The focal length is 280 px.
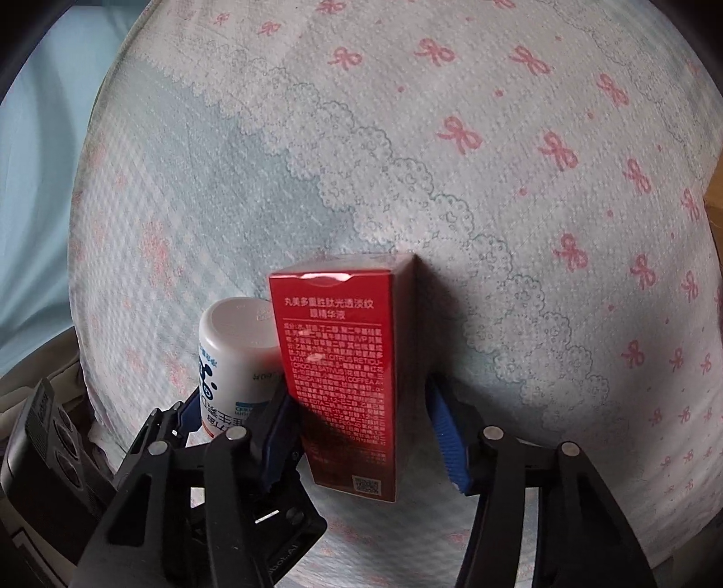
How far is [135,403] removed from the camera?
28.9cm

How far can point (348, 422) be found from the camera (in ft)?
0.31

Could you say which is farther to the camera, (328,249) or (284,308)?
(328,249)

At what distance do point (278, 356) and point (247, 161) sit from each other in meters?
0.10

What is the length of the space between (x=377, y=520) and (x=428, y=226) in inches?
8.29

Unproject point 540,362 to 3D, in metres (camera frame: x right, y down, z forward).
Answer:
(0.076, 0.023, 0.100)

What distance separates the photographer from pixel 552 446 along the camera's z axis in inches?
4.30

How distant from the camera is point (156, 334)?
0.19 meters

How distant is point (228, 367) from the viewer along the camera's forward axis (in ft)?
0.34

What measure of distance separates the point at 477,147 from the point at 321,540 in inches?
13.71

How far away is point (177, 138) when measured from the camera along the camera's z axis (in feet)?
0.41

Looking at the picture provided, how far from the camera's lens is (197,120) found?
11.5 cm

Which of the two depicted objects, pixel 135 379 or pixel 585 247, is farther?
pixel 135 379

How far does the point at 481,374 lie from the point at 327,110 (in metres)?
0.13

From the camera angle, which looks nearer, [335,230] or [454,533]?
[335,230]

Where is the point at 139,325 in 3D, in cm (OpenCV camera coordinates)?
(-21.3, 1.5, 20.3)

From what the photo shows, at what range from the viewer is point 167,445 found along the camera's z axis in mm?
68
